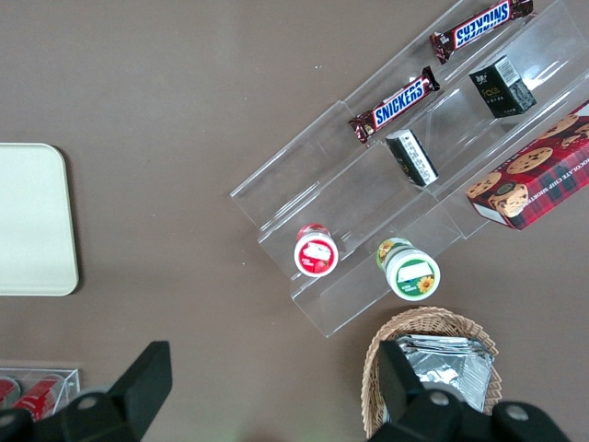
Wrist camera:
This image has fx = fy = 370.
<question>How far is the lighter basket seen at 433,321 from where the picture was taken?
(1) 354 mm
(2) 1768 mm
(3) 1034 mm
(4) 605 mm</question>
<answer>4</answer>
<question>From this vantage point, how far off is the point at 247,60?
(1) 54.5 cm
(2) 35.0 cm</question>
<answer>1</answer>
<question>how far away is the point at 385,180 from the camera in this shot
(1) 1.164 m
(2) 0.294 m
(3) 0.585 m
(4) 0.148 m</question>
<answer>3</answer>
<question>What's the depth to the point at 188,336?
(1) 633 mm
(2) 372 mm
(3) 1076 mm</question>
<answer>1</answer>
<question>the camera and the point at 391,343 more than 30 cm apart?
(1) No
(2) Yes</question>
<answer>1</answer>
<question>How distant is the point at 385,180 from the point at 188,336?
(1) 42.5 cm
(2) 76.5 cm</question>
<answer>1</answer>
